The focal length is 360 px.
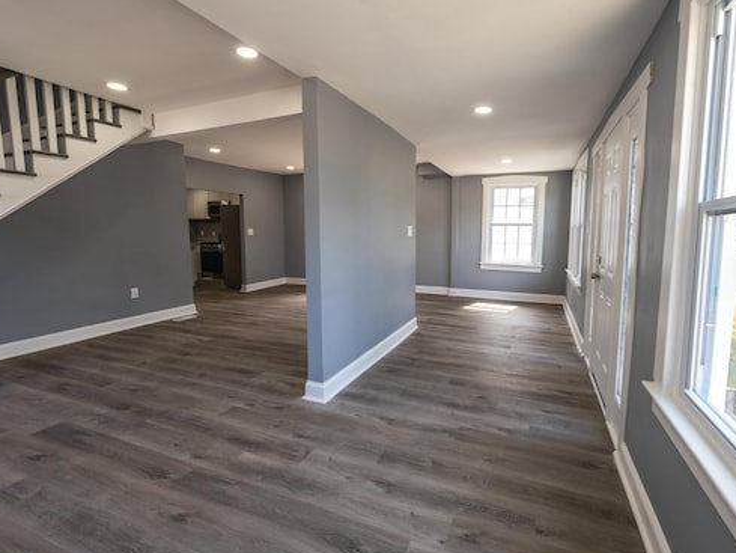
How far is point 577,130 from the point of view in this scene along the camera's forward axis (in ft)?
11.2

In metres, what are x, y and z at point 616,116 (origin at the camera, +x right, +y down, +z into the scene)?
(1.75, -1.12, 2.31)

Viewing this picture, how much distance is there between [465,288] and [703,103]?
225 inches

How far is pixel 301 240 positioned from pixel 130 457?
6.03 metres

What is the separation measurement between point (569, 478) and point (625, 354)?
2.44 ft

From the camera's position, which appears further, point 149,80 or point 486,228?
point 486,228

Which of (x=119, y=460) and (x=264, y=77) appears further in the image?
(x=264, y=77)

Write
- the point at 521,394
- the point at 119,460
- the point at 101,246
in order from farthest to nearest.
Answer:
the point at 101,246
the point at 521,394
the point at 119,460

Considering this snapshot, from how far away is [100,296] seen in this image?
4.60m

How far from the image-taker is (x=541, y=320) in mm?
4936

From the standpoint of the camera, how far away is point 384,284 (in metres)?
3.71

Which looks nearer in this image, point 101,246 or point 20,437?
point 20,437

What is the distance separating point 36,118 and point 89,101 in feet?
1.87

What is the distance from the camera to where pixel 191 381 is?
3.24m

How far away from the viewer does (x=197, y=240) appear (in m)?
9.45

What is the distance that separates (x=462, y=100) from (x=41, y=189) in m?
3.53

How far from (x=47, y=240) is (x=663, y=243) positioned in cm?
521

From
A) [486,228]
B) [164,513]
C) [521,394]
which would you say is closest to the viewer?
[164,513]

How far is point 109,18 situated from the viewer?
7.51 ft

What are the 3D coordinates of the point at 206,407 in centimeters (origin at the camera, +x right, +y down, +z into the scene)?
(-113, 94, 277)

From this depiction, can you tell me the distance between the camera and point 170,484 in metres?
1.98

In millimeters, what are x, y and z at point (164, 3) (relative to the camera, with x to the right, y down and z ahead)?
(-1080, -1479, 2072)

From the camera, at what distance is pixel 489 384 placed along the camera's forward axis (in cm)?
294
